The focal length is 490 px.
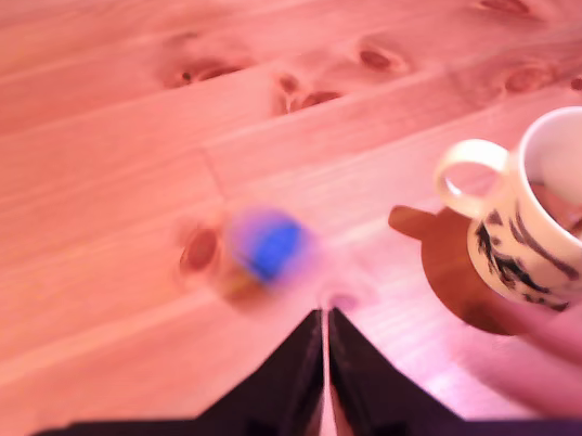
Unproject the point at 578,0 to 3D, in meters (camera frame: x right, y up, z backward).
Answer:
(0.236, 0.179, -0.396)

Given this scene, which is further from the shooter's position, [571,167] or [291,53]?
[291,53]

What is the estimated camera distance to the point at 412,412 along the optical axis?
0.077 meters

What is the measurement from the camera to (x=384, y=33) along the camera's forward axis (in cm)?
36.6

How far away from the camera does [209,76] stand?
0.337 meters

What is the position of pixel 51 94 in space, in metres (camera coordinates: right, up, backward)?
(-0.155, 0.080, -0.322)

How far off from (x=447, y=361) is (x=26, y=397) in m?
0.210

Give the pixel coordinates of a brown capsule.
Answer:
[556,207]

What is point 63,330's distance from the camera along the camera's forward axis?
0.837 feet

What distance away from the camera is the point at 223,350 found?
0.255m

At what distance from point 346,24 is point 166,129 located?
16.0cm

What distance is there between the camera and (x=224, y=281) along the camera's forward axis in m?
0.272

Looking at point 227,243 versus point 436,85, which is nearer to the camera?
point 227,243

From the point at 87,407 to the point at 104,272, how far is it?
0.069m

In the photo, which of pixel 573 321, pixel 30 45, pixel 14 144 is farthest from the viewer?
pixel 30 45

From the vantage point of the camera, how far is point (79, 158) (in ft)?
0.990

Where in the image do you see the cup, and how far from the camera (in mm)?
(513, 249), 236 mm

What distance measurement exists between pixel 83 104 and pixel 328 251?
0.184 m

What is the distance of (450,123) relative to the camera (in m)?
0.331
